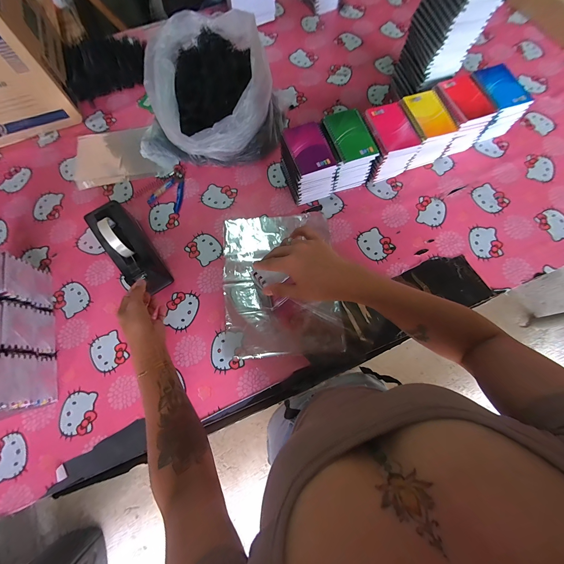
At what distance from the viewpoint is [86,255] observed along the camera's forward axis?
0.64 meters

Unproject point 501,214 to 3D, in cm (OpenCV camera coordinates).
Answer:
(54.7, -16.8, 66.1)

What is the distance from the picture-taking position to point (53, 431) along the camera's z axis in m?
0.52

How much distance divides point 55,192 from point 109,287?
331 millimetres

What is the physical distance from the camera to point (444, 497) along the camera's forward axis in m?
0.18

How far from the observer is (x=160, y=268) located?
0.60m

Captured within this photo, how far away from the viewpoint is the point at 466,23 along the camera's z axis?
54.6cm

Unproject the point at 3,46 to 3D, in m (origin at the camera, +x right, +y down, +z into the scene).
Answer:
(-0.614, -0.520, 0.585)

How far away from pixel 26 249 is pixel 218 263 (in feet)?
1.57

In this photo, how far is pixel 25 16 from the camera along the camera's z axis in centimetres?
64.2

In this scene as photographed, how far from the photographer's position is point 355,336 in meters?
0.57

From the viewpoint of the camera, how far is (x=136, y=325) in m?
0.42

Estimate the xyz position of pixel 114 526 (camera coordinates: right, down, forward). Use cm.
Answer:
(-78.9, 115.6, 125.1)

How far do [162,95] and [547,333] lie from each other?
84.60 inches

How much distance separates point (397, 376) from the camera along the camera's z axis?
138.3 centimetres

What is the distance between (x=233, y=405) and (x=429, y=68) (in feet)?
2.94

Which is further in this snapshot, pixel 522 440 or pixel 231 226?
pixel 231 226

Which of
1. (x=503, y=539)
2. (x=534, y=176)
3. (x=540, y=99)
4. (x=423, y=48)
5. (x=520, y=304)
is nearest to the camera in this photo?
(x=503, y=539)

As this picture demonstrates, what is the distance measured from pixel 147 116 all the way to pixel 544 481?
1030mm

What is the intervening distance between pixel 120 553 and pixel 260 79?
197.0 centimetres

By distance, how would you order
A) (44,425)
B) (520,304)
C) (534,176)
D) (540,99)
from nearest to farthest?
(44,425) < (534,176) < (540,99) < (520,304)

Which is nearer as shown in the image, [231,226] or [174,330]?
[174,330]

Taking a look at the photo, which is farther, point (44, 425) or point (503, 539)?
point (44, 425)
